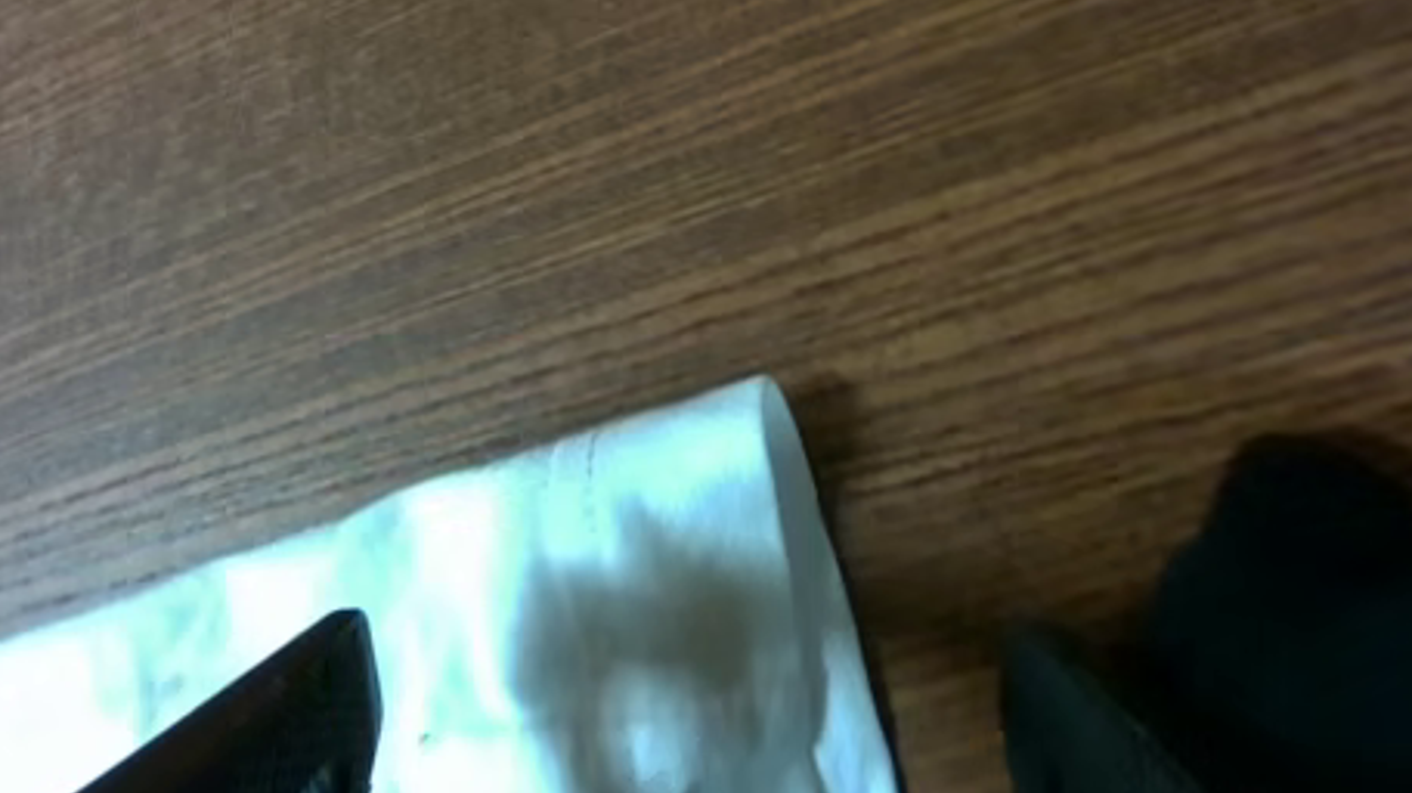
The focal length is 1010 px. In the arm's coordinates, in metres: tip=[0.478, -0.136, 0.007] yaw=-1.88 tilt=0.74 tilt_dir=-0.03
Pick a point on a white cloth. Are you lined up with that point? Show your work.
White cloth: at (592, 587)
Where the gripper would land if lowered vertically: (744, 652)
Gap right in the image ~ -0.018 m
Gap up in the image ~ 0.007 m
Image right, in the arm's axes = (cos(yaw), sin(yaw)) = (cos(-1.88), sin(-1.88)) = (-0.304, -0.953)
Image up, in the arm's axes = (-sin(yaw), cos(yaw)) = (0.953, -0.304)
Move = gap right * image right + gap up * image up = -0.018 * (-0.304, -0.953) + 0.007 * (0.953, -0.304) = (0.012, 0.015) m
Goal = tip + move = (0.478, -0.136) + (0.012, 0.015) = (0.490, -0.121) m
Length of the move = sqrt(0.012**2 + 0.015**2) = 0.019 m
Lined up (within 0.02 m)? 0.019 < 0.02, so yes
